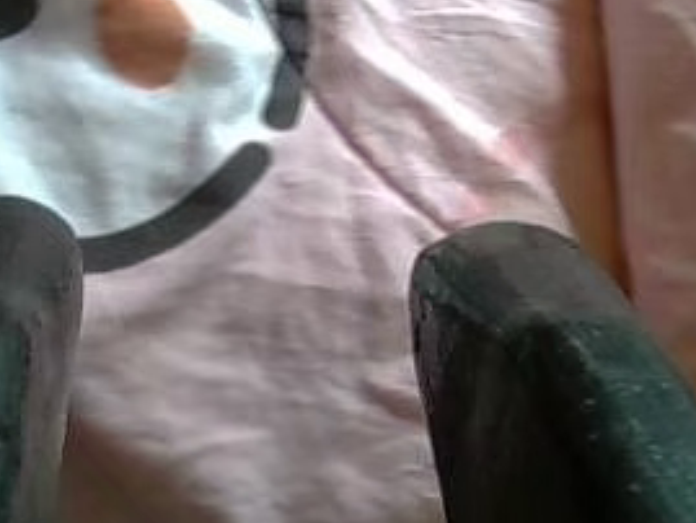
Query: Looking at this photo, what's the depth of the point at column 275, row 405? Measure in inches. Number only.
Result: 10.7
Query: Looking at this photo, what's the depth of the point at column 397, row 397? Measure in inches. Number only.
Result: 11.1
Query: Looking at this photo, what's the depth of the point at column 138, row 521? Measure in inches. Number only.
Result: 10.5
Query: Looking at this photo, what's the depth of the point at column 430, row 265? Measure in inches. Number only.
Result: 4.0
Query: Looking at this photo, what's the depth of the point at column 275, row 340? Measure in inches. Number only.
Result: 10.8
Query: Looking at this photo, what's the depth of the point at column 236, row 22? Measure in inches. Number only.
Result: 11.4
